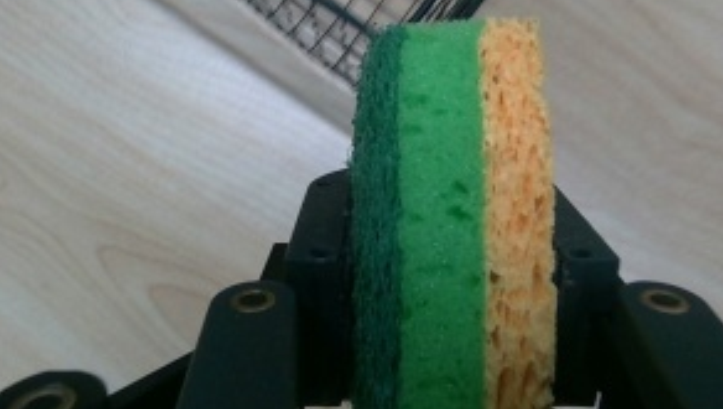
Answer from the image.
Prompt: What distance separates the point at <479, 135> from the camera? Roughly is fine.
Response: The point at <479, 135> sits about 70 millimeters away.

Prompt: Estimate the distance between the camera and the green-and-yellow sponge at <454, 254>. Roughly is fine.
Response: I'd estimate 67 millimeters.

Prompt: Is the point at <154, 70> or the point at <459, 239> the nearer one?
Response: It looks like the point at <459, 239> is nearer.

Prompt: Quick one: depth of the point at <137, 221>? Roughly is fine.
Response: That's 237 millimeters.

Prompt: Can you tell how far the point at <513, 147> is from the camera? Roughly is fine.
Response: It's roughly 69 millimeters from the lens.

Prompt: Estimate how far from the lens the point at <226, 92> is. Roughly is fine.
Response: Roughly 243 millimeters.

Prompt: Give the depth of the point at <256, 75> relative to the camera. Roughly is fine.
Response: Close to 244 millimeters.

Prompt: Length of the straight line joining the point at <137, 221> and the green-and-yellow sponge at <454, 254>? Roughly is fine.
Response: I'd say 201 millimeters.

